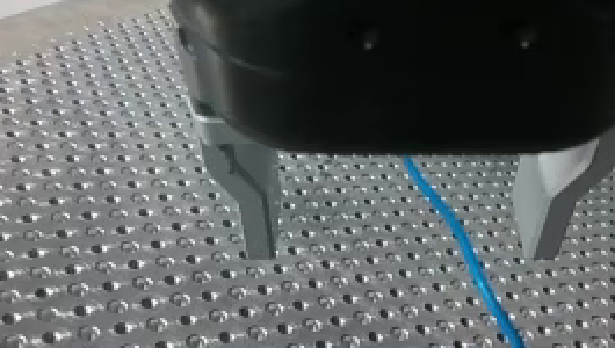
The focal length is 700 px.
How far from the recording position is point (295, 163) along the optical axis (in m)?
0.475

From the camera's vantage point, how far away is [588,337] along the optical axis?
380mm

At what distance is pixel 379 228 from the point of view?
0.428m

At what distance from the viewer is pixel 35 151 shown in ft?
1.365

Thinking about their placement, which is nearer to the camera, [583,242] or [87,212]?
[87,212]

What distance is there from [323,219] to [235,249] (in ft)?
0.222

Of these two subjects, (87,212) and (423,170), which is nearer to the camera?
(87,212)

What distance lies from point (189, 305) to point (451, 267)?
0.523 feet

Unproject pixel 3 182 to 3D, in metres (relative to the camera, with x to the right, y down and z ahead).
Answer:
(-0.161, 0.005, 0.384)

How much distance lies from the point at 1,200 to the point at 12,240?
3.4cm

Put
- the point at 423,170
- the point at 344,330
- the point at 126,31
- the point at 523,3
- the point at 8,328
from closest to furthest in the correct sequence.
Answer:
the point at 523,3 → the point at 8,328 → the point at 344,330 → the point at 423,170 → the point at 126,31

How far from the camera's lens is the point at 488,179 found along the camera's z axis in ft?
1.714

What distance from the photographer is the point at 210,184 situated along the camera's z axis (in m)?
0.431

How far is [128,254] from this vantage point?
356 millimetres

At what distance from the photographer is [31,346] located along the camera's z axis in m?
0.292

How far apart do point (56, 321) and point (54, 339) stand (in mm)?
10

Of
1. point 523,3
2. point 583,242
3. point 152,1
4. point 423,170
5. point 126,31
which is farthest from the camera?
point 152,1

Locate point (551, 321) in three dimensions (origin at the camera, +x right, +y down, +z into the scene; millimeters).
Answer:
(136, 82, 385)

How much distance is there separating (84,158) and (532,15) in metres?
0.378

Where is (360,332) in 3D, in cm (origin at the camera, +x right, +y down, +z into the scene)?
(2.6, 7.8, 34.2)

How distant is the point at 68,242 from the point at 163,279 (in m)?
0.051

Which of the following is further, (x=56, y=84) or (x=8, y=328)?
(x=56, y=84)

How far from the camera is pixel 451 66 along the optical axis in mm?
83
